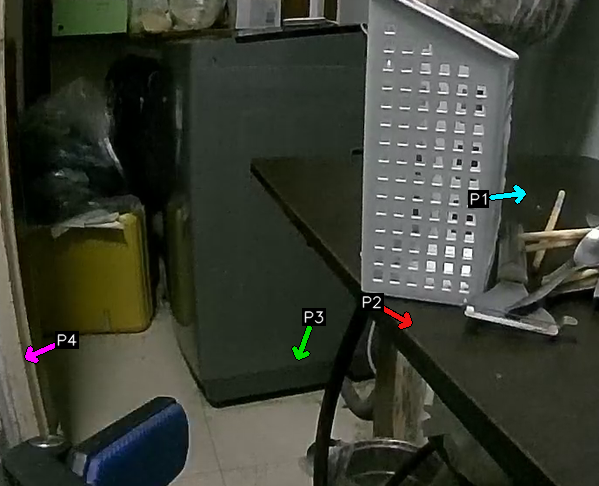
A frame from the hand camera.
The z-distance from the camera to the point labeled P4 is 103.2 cm.
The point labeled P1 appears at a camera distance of 61.5 cm.
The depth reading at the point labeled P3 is 156.6 cm.
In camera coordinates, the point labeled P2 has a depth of 33.6 cm.
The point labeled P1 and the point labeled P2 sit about 33.6 cm from each other.
